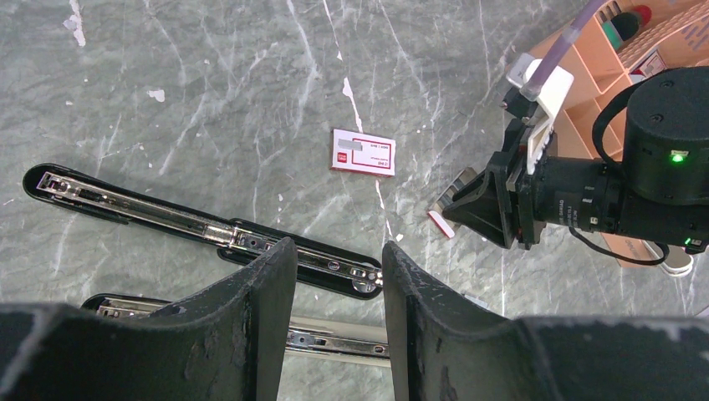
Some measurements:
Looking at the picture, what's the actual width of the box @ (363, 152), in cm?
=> It's about 3.9 cm across.
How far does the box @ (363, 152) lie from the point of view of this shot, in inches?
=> The box @ (363, 152) sits about 14.2 in away.
